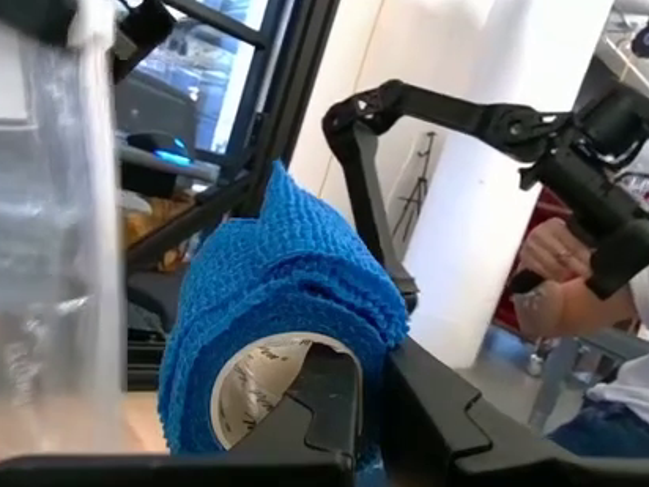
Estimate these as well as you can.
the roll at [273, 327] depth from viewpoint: 0.3 feet
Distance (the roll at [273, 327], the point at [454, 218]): 10.3 feet
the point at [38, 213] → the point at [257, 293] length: 0.3 feet
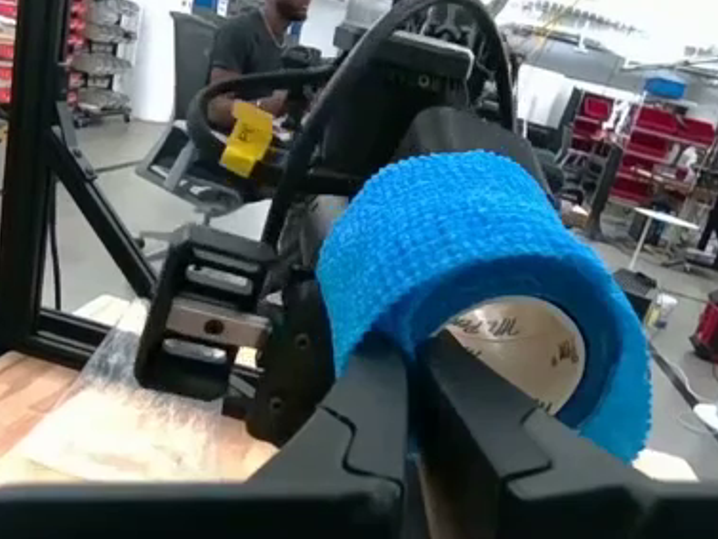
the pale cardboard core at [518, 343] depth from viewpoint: 0.4 feet
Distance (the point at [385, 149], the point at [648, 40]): 17.0 feet
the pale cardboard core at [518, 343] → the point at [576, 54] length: 17.2 feet
